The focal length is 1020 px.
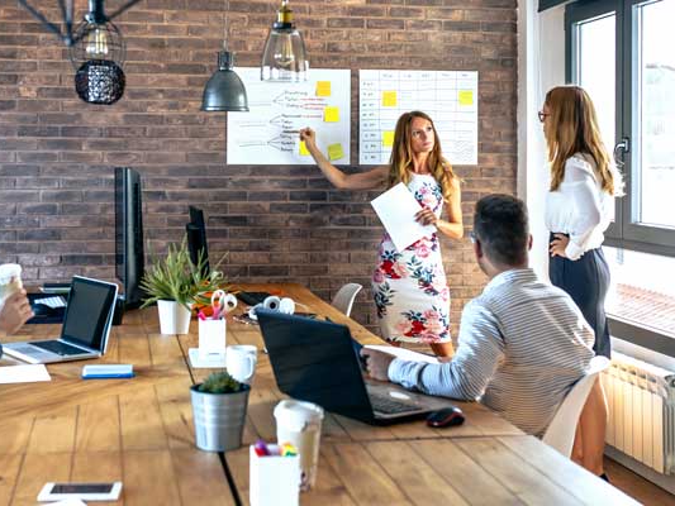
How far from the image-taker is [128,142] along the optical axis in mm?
5611

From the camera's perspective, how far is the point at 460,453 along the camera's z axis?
2.17 m

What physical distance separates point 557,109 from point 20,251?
3.01 metres

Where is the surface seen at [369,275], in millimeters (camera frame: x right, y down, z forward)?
(182, 127, 5882)

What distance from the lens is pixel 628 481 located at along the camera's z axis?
4693 mm

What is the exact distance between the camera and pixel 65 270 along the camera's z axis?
18.5ft

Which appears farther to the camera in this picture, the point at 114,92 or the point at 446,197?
the point at 446,197

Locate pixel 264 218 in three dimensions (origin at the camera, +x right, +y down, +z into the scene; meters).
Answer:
(-0.41, -0.20, 5.78)

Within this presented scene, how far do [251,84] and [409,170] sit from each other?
1033 mm

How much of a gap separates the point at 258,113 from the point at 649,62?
2125mm

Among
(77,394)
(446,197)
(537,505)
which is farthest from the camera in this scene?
(446,197)

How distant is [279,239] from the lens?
580 cm

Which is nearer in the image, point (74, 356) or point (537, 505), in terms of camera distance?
point (537, 505)

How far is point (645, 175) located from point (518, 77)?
52.3 inches

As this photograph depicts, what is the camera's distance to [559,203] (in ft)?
14.2

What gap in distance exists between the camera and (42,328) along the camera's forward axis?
3953 millimetres

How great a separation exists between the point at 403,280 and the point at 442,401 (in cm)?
280

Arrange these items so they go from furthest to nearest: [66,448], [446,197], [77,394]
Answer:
[446,197] > [77,394] > [66,448]

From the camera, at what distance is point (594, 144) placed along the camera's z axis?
4.25m

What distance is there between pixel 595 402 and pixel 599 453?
19cm

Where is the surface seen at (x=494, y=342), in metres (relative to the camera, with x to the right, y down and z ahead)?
(0.41, 0.23, 2.64)

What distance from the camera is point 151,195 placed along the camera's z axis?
18.6ft

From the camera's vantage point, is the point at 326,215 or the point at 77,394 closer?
the point at 77,394
